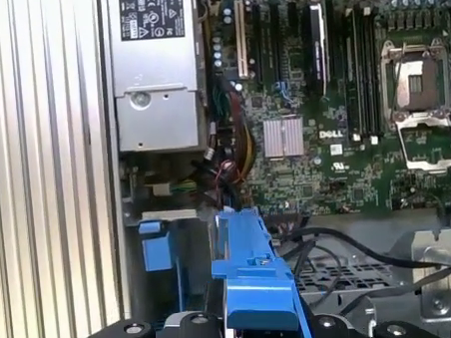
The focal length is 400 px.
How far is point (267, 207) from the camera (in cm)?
47.4
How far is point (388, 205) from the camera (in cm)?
46.6
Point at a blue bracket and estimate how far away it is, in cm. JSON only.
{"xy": [262, 294], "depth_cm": 10.8}
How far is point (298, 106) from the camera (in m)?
0.46
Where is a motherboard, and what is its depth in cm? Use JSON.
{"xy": [357, 62], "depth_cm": 45.6}
